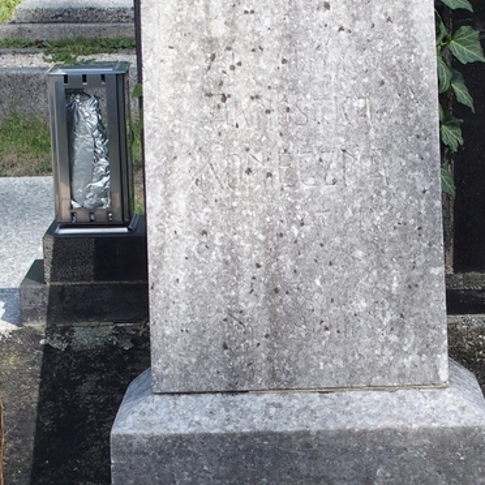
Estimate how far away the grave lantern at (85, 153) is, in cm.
254.5
